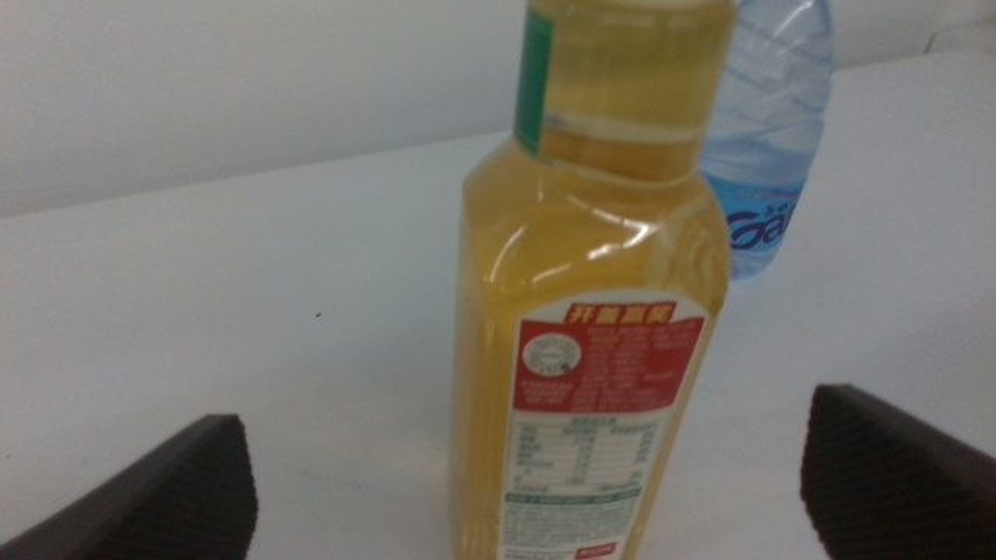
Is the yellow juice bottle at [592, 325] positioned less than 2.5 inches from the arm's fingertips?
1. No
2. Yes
2
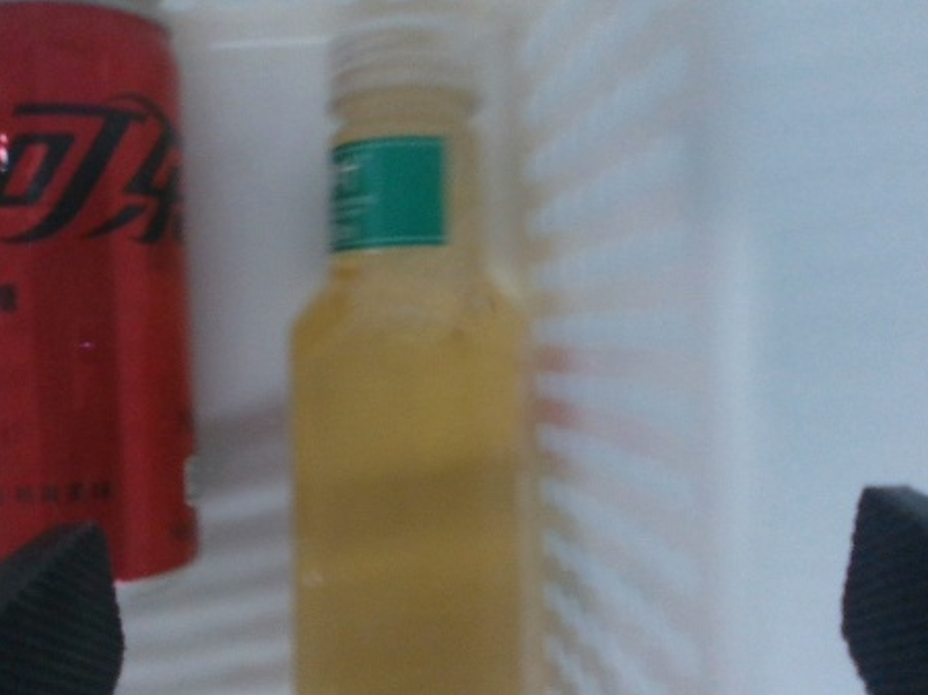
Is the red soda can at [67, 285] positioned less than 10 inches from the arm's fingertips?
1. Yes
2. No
1
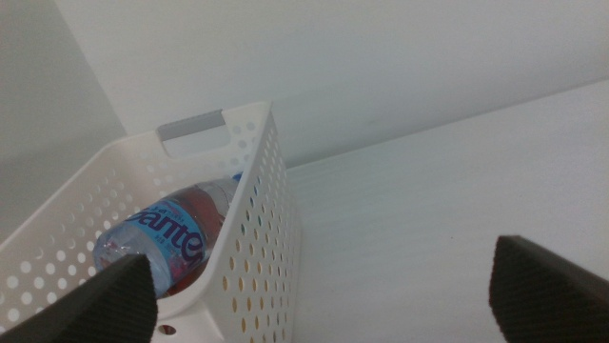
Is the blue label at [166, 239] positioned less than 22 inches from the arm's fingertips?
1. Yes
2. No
1
